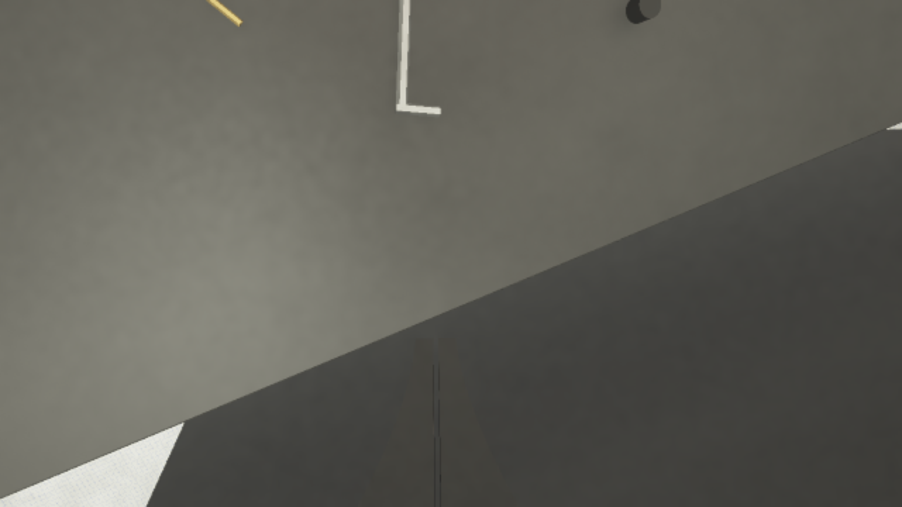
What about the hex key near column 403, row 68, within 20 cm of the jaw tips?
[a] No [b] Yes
a
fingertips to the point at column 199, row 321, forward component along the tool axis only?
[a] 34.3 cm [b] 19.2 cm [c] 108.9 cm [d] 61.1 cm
b
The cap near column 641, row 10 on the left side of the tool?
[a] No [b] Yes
a
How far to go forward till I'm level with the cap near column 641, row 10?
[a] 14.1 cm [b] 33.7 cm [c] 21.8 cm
b
